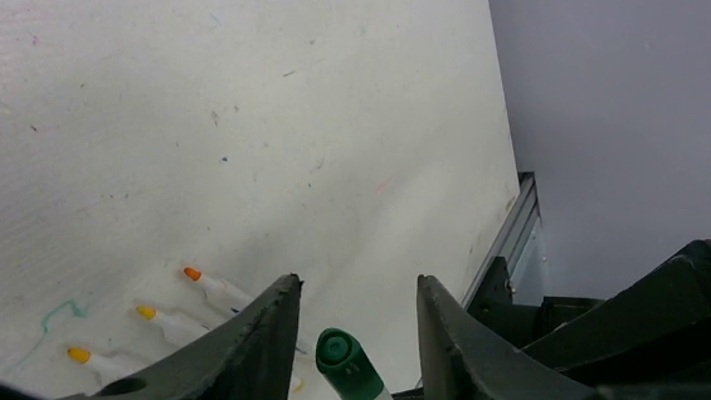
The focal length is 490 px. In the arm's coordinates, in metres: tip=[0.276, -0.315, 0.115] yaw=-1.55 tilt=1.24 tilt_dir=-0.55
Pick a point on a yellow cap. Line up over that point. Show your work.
Yellow cap: pixel (77, 354)
Going straight down, the gripper lands at: (150, 269)
Offset right in the picture ≈ -0.030 m
Offset up in the picture ≈ -0.028 m
Picture right, in the arm's axes = (cos(yaw), sin(yaw)) = (cos(-1.55), sin(-1.55)) = (0.021, -1.000)
Picture up, in the arm's axes = (-sin(yaw), cos(yaw)) = (1.000, 0.021)
Move = offset right · picture right + offset up · picture up = -0.030 · (0.021, -1.000) + (-0.028) · (1.000, 0.021) = (-0.029, 0.029) m
Target = tip + move = (0.276, -0.315) + (-0.029, 0.029) = (0.247, -0.286) m
Distance to move = √((-0.029)² + 0.029²) = 0.041 m
Lined up before moving (within 0.02 m)? 0.041 ≥ 0.02, so no
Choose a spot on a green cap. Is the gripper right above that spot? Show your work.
Green cap: pixel (342, 362)
Going straight down, the gripper lands at: (150, 269)
Offset right in the picture ≈ -0.018 m (measured in the arm's xy plane; from this camera angle, the point appears right of the landing spot)
Offset up in the picture ≈ -0.020 m
Picture right, in the arm's axes = (cos(yaw), sin(yaw)) = (cos(-1.55), sin(-1.55)) = (0.021, -1.000)
Picture up, in the arm's axes = (-sin(yaw), cos(yaw)) = (1.000, 0.021)
Move = offset right · picture right + offset up · picture up = -0.018 · (0.021, -1.000) + (-0.020) · (1.000, 0.021) = (-0.020, 0.018) m
Target = tip + move = (0.276, -0.315) + (-0.020, 0.018) = (0.256, -0.297) m
Distance to move = √((-0.020)² + 0.018²) = 0.027 m
Lined up (within 0.02 m)? 0.027 ≥ 0.02, so no
